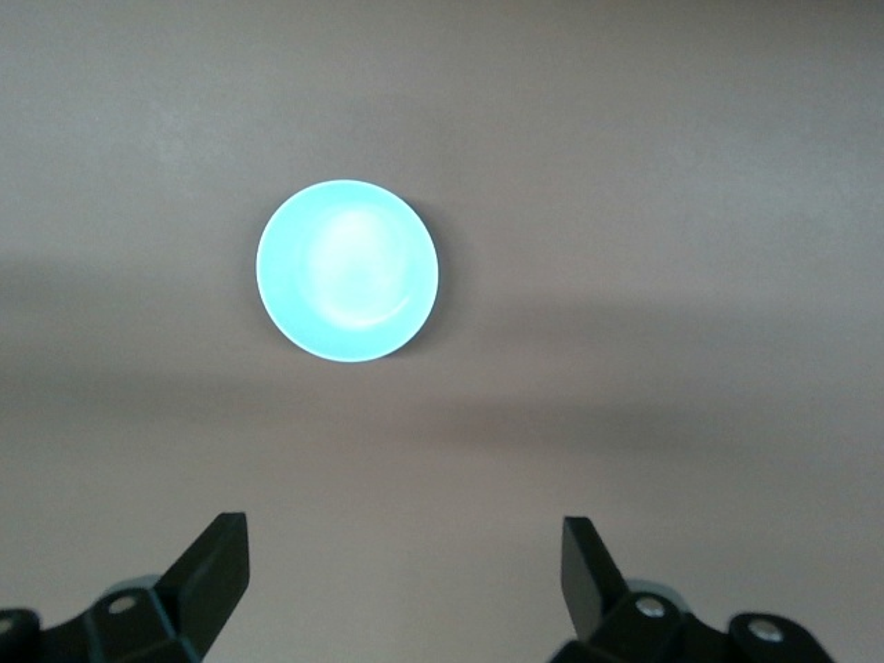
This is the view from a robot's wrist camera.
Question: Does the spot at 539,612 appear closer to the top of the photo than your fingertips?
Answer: No.

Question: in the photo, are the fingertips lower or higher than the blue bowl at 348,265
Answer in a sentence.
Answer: In the photo, the fingertips appear lower than the blue bowl at 348,265.

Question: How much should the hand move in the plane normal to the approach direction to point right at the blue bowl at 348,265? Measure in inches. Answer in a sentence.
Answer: To center the blue bowl at 348,265 on the tool axis, the gripper moves 2.2 in to the left and 3.2 in up.

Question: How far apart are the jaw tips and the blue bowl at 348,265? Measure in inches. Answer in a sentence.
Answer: The separation between the fingertips and the blue bowl at 348,265 measures 9.9 in.

